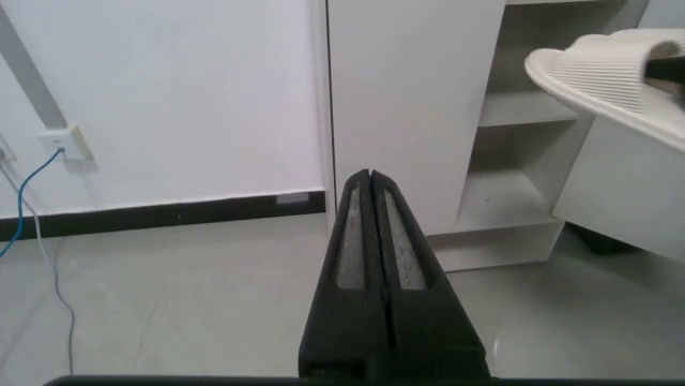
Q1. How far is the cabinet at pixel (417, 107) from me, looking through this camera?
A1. Approx. 45.3 cm

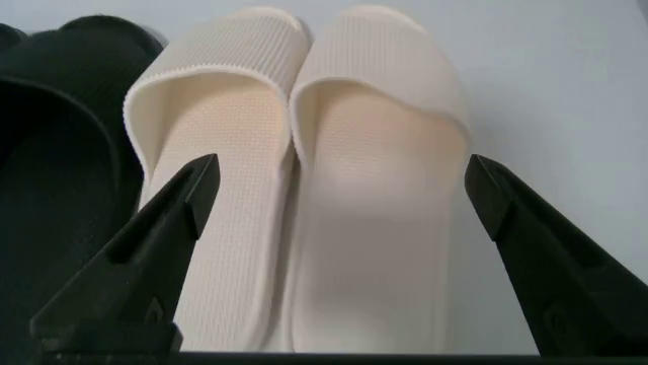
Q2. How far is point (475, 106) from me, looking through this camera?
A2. Approx. 22.0 cm

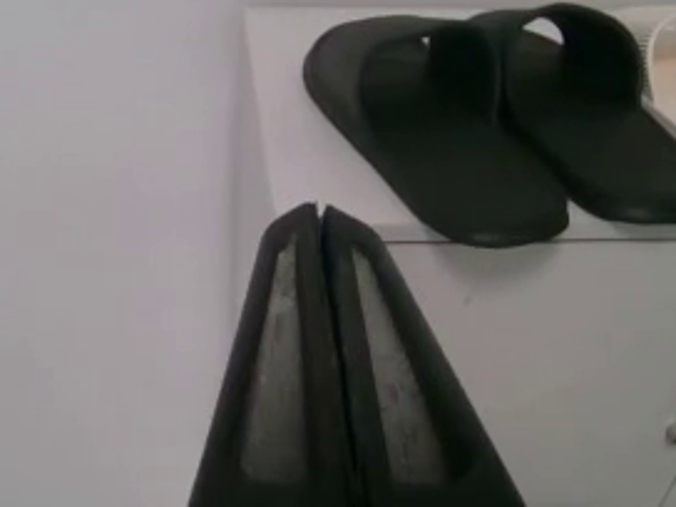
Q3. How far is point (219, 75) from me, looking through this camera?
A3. Approx. 50.1 cm

